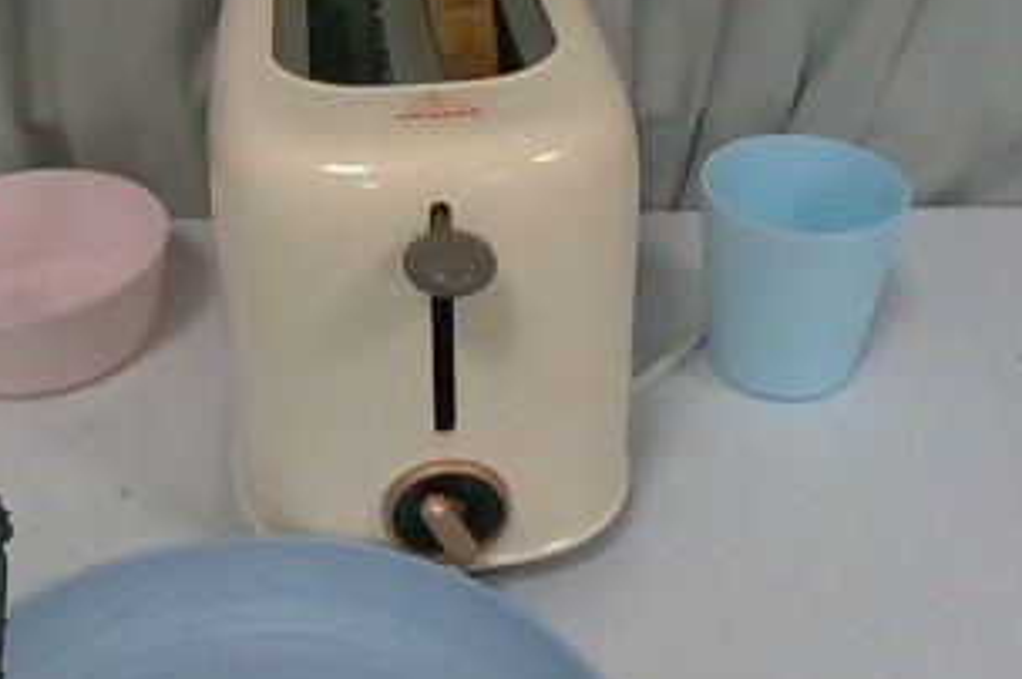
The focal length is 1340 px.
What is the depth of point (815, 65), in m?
0.579
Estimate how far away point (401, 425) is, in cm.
39.2
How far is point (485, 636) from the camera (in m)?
0.392
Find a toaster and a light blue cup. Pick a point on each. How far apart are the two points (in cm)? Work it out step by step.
Toaster: at (425, 230), depth ≈ 36.2 cm
Light blue cup: at (774, 280), depth ≈ 48.6 cm
Gap across the image ≈ 13.2 cm
Depth gap = 48.6 - 36.2 = 12.4 cm
Straight-line distance = sqrt(gap across the image^2 + depth gap^2) = sqrt(13.2^2 + 12.4^2) = 18.1 cm
